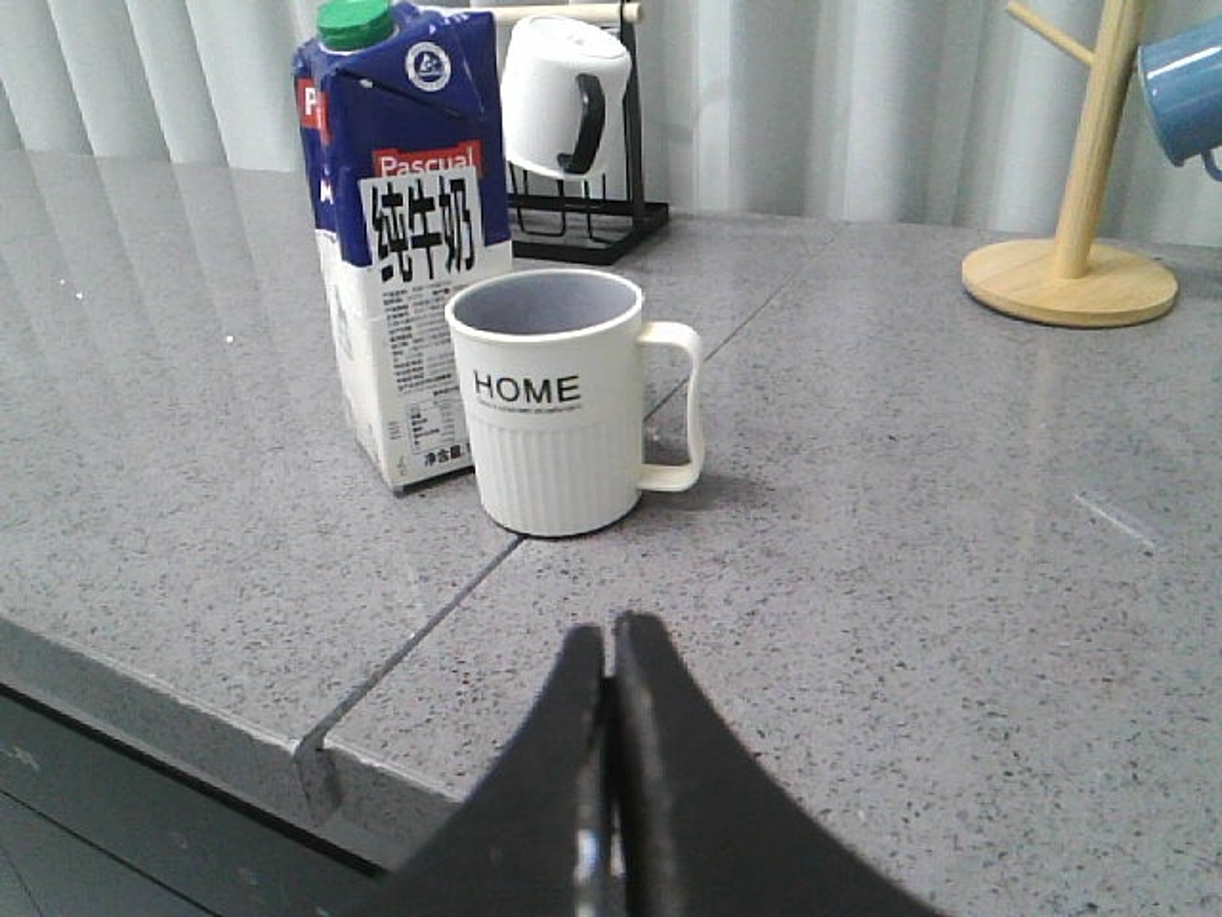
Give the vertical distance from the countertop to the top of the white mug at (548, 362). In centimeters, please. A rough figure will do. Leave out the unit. 10
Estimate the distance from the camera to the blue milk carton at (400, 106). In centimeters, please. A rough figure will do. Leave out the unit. 37
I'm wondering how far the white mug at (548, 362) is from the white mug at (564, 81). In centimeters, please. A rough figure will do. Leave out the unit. 34
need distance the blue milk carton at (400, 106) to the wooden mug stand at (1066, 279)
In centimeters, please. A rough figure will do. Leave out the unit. 44
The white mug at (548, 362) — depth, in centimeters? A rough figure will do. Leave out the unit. 36
